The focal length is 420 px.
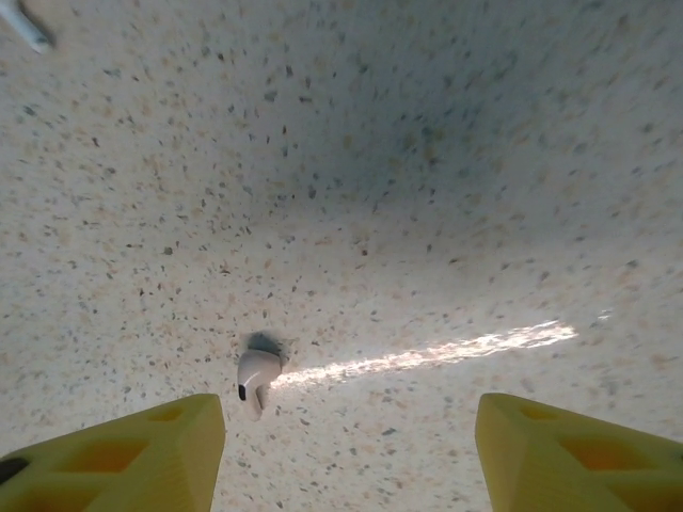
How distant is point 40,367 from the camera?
7.49 inches

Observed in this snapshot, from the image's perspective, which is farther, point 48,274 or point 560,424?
point 48,274

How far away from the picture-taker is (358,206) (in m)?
0.141

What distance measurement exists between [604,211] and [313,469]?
14.5cm

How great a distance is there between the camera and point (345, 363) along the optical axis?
0.516 ft

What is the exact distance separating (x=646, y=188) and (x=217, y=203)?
13.8cm

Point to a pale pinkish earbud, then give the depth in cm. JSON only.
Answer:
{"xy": [256, 379], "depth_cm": 15.4}

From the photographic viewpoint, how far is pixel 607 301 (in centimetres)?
13.2

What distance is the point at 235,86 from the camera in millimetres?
139

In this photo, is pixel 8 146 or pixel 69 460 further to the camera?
pixel 8 146

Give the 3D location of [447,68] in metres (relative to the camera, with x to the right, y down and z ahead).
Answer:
(0.031, -0.058, 0.125)

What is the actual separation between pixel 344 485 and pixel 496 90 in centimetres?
15.9

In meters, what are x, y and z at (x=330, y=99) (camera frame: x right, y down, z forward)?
(-0.004, -0.052, 0.134)

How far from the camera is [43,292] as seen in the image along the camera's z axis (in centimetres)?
17.9

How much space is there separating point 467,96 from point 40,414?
9.14 inches

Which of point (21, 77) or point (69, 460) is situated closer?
point (69, 460)

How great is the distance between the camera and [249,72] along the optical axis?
0.450 feet

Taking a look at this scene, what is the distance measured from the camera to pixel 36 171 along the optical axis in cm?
16.4
